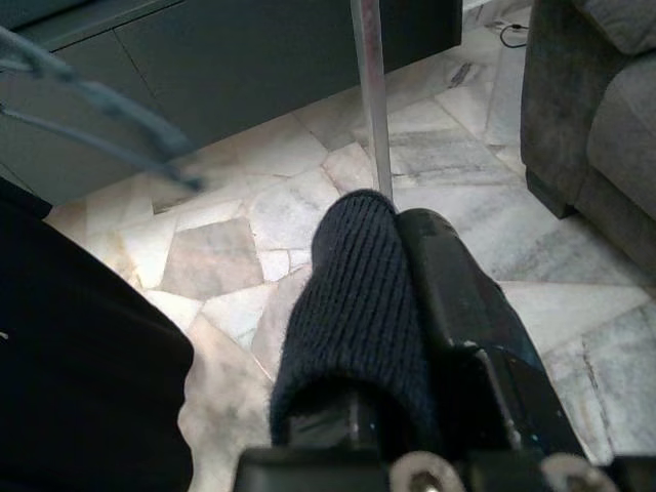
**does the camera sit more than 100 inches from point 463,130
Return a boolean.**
False

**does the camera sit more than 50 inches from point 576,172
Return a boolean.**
False

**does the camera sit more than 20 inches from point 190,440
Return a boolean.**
True

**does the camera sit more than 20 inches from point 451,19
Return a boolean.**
True

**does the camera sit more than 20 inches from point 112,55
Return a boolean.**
True

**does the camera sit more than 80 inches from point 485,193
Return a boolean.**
False

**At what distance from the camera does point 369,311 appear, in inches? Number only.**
2.4

